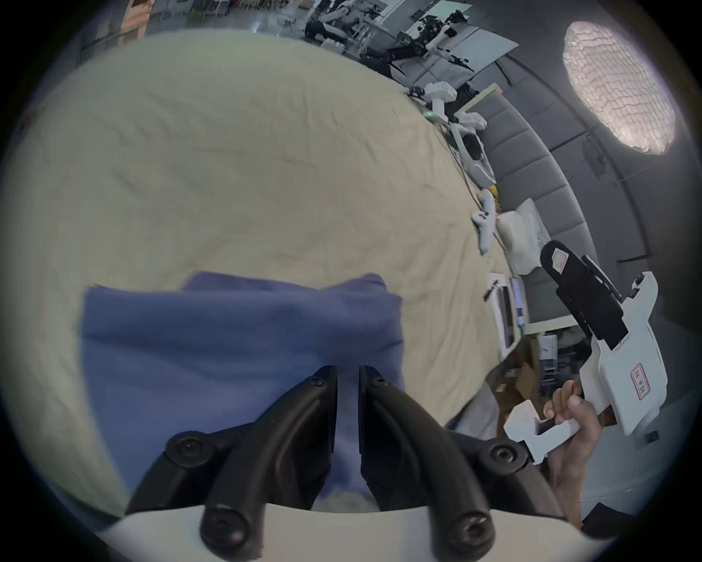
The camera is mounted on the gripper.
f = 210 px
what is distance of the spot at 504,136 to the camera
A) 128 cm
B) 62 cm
B
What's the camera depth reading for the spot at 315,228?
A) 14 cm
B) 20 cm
B
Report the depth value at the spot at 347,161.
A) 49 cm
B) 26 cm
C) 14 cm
B
